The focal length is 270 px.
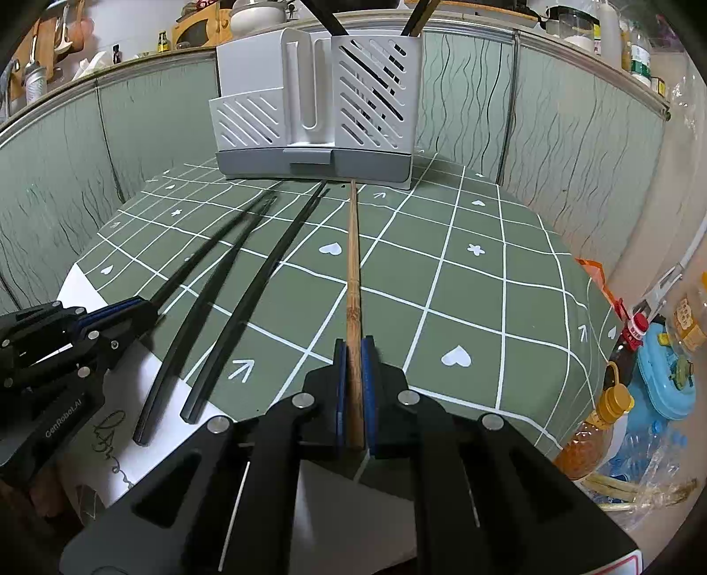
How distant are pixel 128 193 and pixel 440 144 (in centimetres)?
86.9

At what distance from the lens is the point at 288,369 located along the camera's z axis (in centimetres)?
12.4

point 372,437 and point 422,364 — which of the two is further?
point 422,364

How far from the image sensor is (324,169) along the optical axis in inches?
10.75

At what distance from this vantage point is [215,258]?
0.185 metres

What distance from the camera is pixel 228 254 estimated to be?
187mm

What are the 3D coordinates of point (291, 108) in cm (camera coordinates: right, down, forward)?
(-6.2, -18.5, 24.1)

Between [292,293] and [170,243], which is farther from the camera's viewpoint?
[170,243]

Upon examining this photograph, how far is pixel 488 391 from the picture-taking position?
0.364ft

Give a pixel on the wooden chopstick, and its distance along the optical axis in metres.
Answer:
(352, 257), 0.181 metres

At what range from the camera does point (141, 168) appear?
1.880 ft

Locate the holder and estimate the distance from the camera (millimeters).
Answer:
[318, 102], 230 millimeters

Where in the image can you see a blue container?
[663,376]

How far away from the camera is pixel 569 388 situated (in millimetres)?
111

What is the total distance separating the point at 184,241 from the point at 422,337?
0.206 metres

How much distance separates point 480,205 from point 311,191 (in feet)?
0.586

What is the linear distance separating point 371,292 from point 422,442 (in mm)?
107

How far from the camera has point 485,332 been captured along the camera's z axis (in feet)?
0.451

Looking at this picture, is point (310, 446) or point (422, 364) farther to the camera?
point (422, 364)

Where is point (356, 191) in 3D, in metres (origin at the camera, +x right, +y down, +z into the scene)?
(0.006, -0.092, 0.263)
